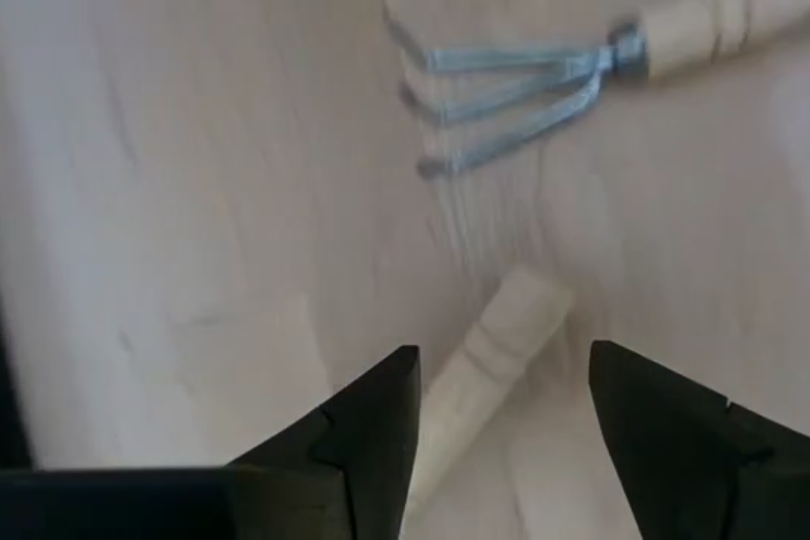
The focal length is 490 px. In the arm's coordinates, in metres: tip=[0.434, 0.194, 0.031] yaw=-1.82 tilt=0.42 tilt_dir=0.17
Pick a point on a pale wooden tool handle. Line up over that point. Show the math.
Pale wooden tool handle: pixel (483, 374)
Going straight down, the gripper lands at: (511, 345)
Offset right in the image ~ -0.008 m
Offset up in the image ~ -0.008 m
Image right, in the arm's axes = (cos(yaw), sin(yaw)) = (cos(-1.82), sin(-1.82)) = (-0.247, -0.969)
Image up, in the arm's axes = (-sin(yaw), cos(yaw)) = (0.969, -0.247)
Move = offset right * image right + offset up * image up = -0.008 * (-0.247, -0.969) + (-0.008) * (0.969, -0.247) = (-0.006, 0.010) m
Goal = tip + move = (0.434, 0.194) + (-0.006, 0.010) = (0.428, 0.204) m
Distance to move = sqrt((-0.006)**2 + 0.010**2) = 0.012 m
Lined up already (within 0.02 m)? 0.012 < 0.02, so yes
